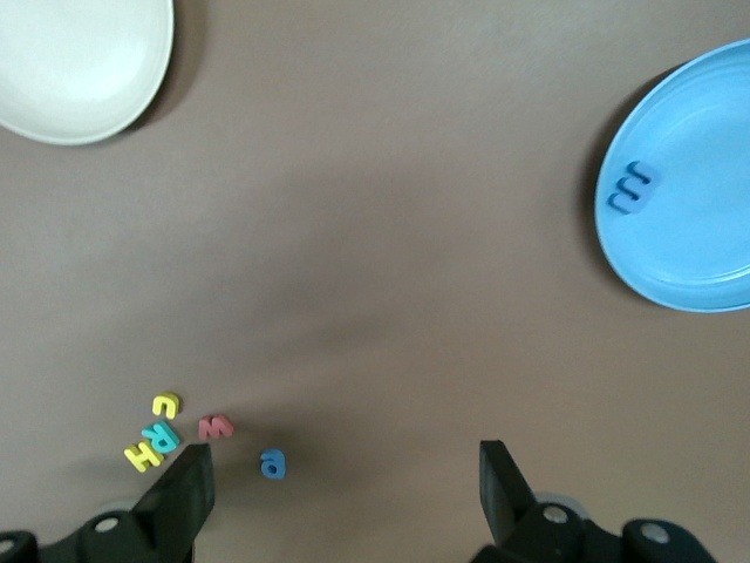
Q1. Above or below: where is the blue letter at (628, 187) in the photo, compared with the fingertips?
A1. The blue letter at (628, 187) appears above the fingertips in the photo.

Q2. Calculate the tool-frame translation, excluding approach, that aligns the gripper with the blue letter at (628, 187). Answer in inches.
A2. In the end effector's frame, pointing the fingers straight at the blue letter at (628, 187) calls for a shift of 8 in right and 4 in up.

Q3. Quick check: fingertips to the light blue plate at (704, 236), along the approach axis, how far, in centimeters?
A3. To be level with the light blue plate at (704, 236), the gripper must still advance 20 cm.

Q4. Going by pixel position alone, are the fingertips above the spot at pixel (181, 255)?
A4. No.

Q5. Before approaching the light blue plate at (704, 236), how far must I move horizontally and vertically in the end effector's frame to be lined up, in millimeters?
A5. Aligning the claw with the light blue plate at (704, 236) in the gripper's frame takes 276 mm right and 74 mm up.

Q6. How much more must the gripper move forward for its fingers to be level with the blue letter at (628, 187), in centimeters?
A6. Projected onto the approach axis, the distance from the fingertips to the blue letter at (628, 187) comes to 19 cm.

